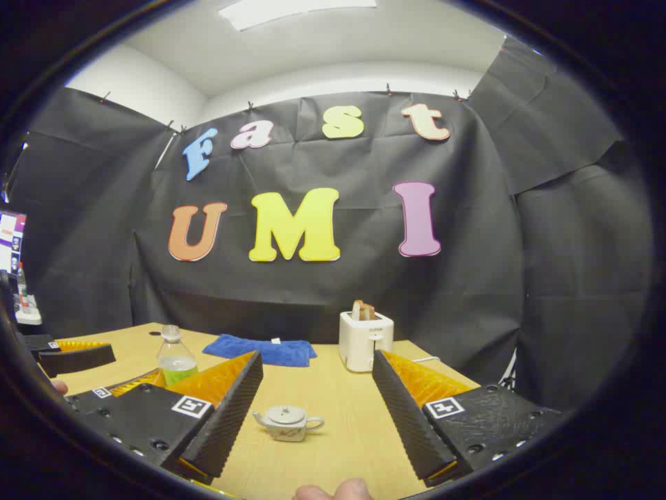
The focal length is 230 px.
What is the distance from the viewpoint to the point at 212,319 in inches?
30.17

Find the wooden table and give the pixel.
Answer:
[353,430]

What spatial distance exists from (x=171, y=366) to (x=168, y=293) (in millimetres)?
821

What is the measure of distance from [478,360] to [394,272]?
0.526 metres

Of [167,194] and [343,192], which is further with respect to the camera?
[167,194]

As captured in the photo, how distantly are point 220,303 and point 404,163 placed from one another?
0.985m

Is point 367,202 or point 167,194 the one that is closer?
point 367,202

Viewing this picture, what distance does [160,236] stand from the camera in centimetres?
87.0

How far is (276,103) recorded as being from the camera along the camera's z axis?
1021 millimetres

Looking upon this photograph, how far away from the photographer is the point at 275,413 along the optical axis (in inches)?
8.78

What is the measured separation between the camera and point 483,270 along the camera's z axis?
0.671 metres

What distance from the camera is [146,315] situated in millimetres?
791

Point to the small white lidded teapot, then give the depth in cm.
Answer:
(287, 422), 20.3 cm

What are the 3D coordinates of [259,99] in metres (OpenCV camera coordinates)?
(-0.517, -1.268, 1.200)

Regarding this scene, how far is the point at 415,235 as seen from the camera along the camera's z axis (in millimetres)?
732

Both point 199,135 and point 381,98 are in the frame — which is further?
point 199,135

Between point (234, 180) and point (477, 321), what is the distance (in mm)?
1223

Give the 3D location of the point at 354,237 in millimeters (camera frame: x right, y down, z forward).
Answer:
(79, -52, 788)

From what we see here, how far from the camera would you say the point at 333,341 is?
749mm
